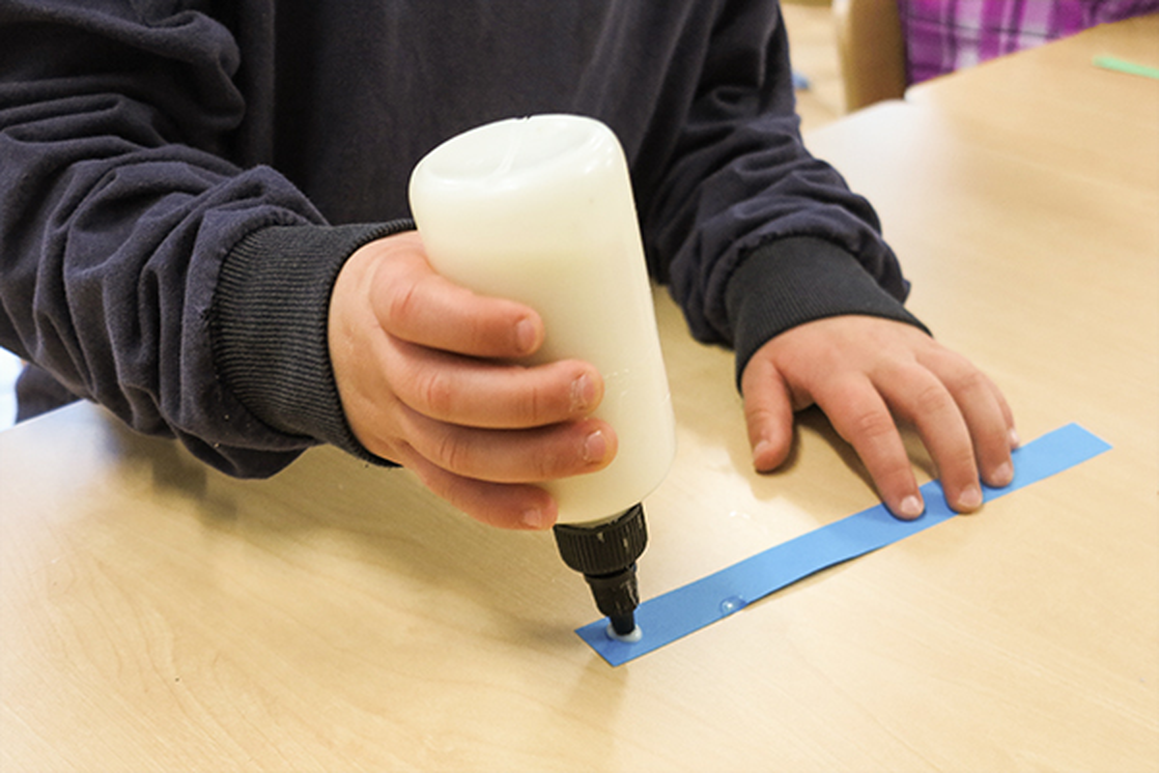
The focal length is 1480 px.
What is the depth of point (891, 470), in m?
0.461
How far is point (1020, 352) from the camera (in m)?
0.524
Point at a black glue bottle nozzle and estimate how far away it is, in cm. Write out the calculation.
Location: (607, 563)
Opposite edges: (597, 522), (626, 634)
Apparent size = √((626 - 597)² + (634 - 522)²) = 116 px
Real size ≈ 3.0 cm
Depth = focal length × real size / apparent size = 1480 × 3.0 / 116 = 38.3 cm
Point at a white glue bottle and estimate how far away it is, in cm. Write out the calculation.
Location: (584, 304)
Opposite edges: (507, 122), (634, 632)
Apparent size = √((634 - 507)² + (632 - 122)²) = 526 px
Real size ≈ 11.8 cm
Depth = focal length × real size / apparent size = 1480 × 11.8 / 526 = 33.2 cm
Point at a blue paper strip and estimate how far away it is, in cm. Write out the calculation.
Location: (819, 551)
Opposite edges: (595, 648), (1098, 439)
Apparent size = √((1098 - 595)² + (648 - 439)²) = 545 px
Real size ≈ 15.9 cm
Depth = focal length × real size / apparent size = 1480 × 15.9 / 545 = 43.2 cm
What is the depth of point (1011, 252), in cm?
59.3
